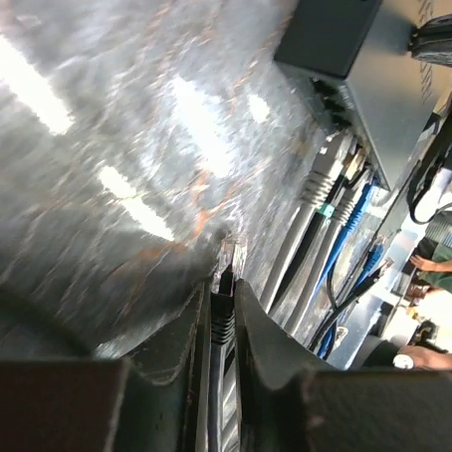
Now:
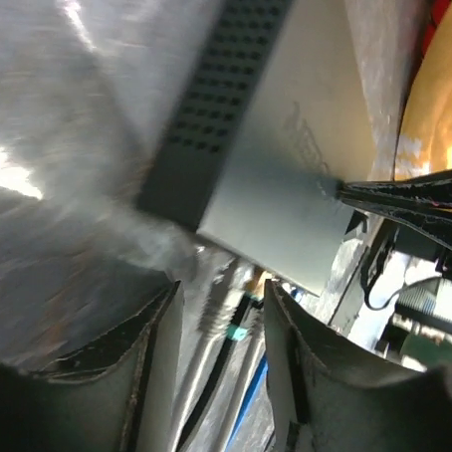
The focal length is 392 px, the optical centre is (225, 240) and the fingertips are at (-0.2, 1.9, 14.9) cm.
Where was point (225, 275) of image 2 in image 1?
[329, 148]
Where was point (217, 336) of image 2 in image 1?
[316, 206]
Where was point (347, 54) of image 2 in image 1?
out of view
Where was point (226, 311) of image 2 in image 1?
[327, 182]
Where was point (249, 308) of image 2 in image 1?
[340, 187]
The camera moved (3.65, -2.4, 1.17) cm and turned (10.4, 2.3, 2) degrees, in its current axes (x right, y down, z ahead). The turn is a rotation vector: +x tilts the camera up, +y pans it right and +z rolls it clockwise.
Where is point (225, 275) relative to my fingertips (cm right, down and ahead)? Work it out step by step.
In image 1: (329, 148)
Lens distortion: small
With the camera's turn undone = (329, 148) rotated by (-10.4, -2.3, -2) degrees = (308, 218)
Parallax in x = 308 - 225 = 83 px
Pixels from centre = 308 - 225 = 83 px
Depth = (focal length × move right - pixels from centre × move ahead) / parallax = (392 × 3.65 - 83 × 1.17) / 83 = (1430.8 - 97.11) / 83 = 1333.69 / 83 = 16.1 cm
Right of the camera = (x - centre x) × depth / focal length = (225 - 225) × 16.1 / 392 = 0.0 cm
Down from the camera = (y - centre y) × depth / focal length = (275 - 240) × 16.1 / 392 = 1.4 cm
Offset = (right, down, depth) - fingertips = (0.0, 1.4, 16.1) - (-0.2, 1.9, 14.9) = (0.2, -0.5, 1.2) cm
Between the fingers? maybe
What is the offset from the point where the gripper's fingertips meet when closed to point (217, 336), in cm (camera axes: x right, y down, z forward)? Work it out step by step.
In image 1: (316, 206)
Lens distortion: small
With the camera's turn undone = (316, 206) rotated by (-10.4, -2.3, -2) degrees = (300, 274)
Parallax in x = 300 - 217 = 83 px
Pixels from centre = 300 - 225 = 75 px
Depth = (focal length × move right - pixels from centre × move ahead) / parallax = (392 × 3.65 - 75 × 1.17) / 83 = (1430.8 - 87.75) / 83 = 1343.05 / 83 = 16.2 cm
Right of the camera = (x - centre x) × depth / focal length = (217 - 225) × 16.2 / 392 = -0.3 cm
Down from the camera = (y - centre y) × depth / focal length = (336 - 240) × 16.2 / 392 = 4.0 cm
Offset = (right, down, depth) - fingertips = (-0.3, 4.0, 16.2) - (-0.2, 1.9, 14.9) = (-0.1, 2.1, 1.3) cm
Between the fingers? no
